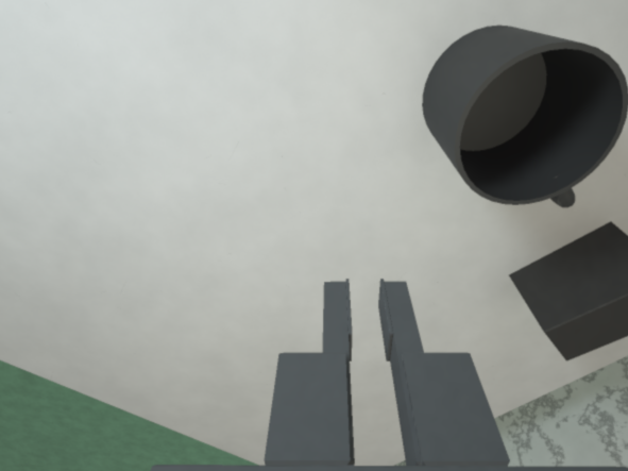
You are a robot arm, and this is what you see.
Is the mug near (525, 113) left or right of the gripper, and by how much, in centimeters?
Looks like 13.6 cm right.
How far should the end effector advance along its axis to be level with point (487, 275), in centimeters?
Something like 19.6 cm.
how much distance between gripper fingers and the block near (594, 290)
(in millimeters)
Something like 280 mm.
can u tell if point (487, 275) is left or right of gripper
My answer: right.
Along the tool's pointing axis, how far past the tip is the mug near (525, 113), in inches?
It's 7.6 in.
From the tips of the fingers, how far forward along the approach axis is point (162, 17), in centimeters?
Looks like 19.6 cm.
